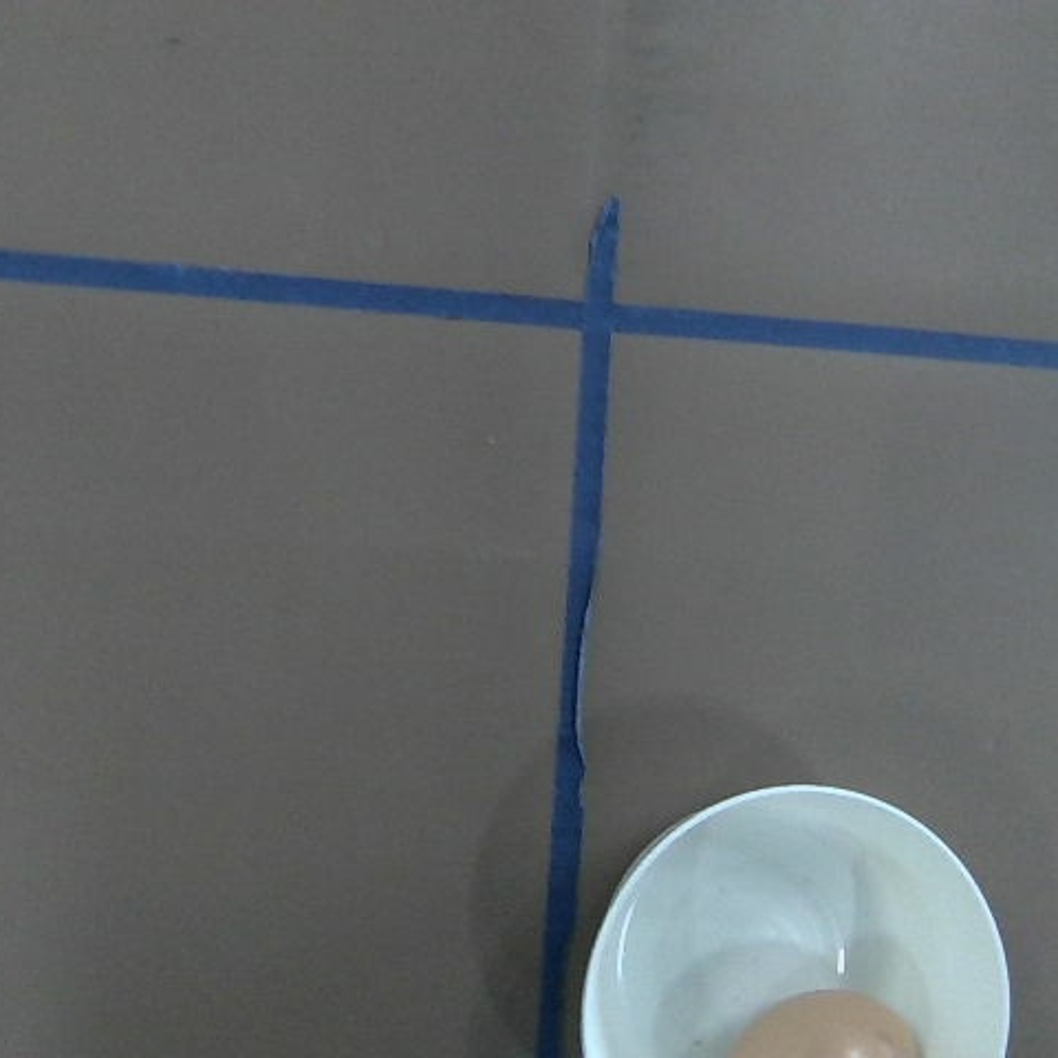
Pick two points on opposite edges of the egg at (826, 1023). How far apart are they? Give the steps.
Physical size ≈ 4.9 cm
Edges: (752, 1023), (907, 1023)
Size in the image = 907 − 752 = 155 px
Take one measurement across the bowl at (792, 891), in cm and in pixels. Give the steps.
Physical size ≈ 11.7 cm
Edges: (605, 921), (992, 921)
Size in the image = 992 − 605 = 387 px
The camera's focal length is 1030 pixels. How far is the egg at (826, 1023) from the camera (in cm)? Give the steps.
Distance = focal length × physical size ÷ size in the image = 1030 × 4.9 ÷ 155 = 32.6 cm
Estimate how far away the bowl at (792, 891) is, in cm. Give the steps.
Distance = focal length × physical size ÷ size in the image = 1030 × 11.7 ÷ 387 = 31.1 cm
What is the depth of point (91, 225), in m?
0.319
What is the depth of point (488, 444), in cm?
33.0
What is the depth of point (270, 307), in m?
0.324
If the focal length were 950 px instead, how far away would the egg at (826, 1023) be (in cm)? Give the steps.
Distance = focal length × physical size ÷ size in the image = 950 × 4.9 ÷ 155 = 30.0 cm
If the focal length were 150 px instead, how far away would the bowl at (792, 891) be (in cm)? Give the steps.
Distance = focal length × physical size ÷ size in the image = 150 × 11.7 ÷ 387 = 4.5 cm
